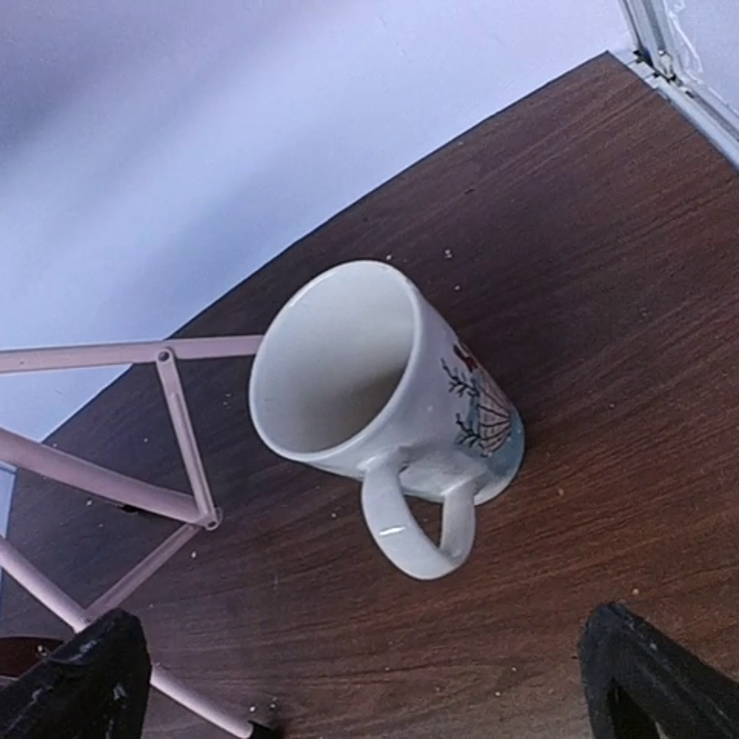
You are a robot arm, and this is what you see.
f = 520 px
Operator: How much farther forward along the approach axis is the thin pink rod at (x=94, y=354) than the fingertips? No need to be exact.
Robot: Around 20 cm to go.
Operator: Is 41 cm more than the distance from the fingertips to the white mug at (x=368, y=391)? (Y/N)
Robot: Y
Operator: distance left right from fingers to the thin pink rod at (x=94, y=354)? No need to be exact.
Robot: Maybe 16 cm to the left.
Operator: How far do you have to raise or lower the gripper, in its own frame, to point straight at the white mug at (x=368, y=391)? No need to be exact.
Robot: Move the gripper 3 cm down.
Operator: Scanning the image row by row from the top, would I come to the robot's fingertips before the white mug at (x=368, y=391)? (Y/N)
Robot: N.
